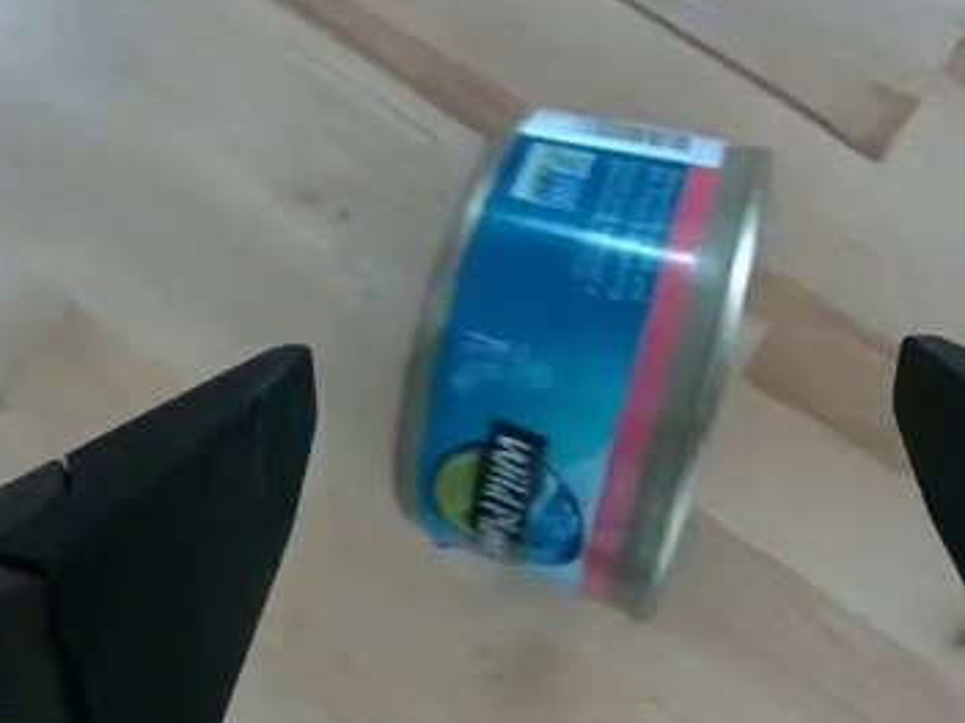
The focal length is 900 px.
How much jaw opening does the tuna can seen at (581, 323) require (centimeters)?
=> approx. 4.3 centimetres
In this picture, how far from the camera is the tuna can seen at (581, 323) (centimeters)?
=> approx. 12.7 centimetres
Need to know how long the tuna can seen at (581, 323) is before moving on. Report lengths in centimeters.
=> approx. 7.2 centimetres
